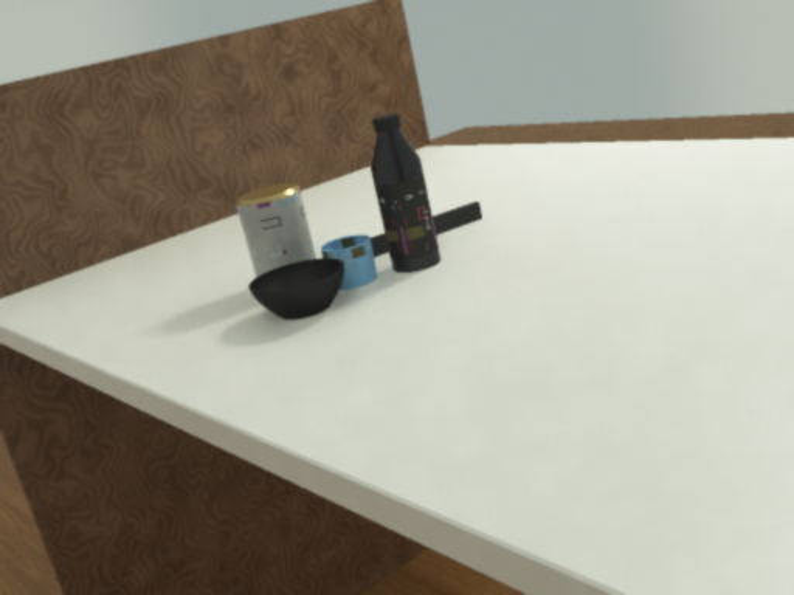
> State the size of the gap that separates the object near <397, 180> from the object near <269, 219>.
About 8.7 cm
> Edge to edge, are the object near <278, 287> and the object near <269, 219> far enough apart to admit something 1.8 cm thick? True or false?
True
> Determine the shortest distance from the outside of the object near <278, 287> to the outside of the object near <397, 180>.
About 6.9 cm
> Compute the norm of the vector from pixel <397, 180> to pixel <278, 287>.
About 17.1 cm
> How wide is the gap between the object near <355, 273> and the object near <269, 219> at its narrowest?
About 2.6 cm
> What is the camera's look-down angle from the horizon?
About 18 degrees
